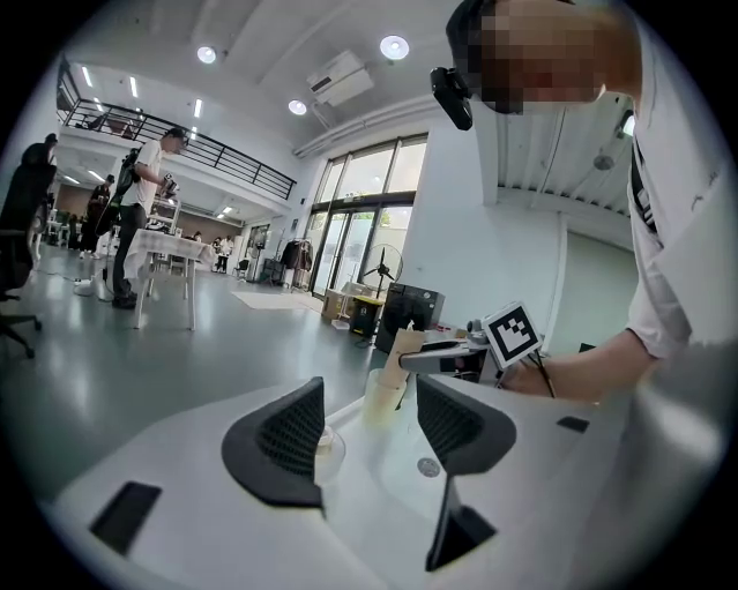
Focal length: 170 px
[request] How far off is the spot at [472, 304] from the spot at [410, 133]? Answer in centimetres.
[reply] 396.1 cm.
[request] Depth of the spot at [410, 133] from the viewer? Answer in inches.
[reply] 120.4 in.
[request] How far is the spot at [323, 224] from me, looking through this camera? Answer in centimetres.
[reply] 436.8 cm.
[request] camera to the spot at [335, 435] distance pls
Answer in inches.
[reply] 7.2 in.
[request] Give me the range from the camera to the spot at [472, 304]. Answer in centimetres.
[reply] 213.4 cm.
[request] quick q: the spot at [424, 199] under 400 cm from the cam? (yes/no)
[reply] Yes.
